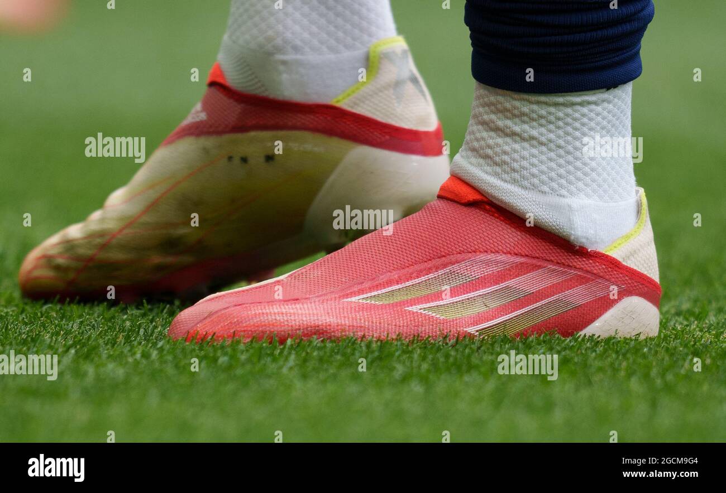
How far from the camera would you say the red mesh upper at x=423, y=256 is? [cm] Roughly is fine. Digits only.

87

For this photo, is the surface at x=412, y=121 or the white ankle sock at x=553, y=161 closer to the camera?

white ankle sock at x=553, y=161

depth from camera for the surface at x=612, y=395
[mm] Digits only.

753

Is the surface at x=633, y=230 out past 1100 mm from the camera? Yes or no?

no

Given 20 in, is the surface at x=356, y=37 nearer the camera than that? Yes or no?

no

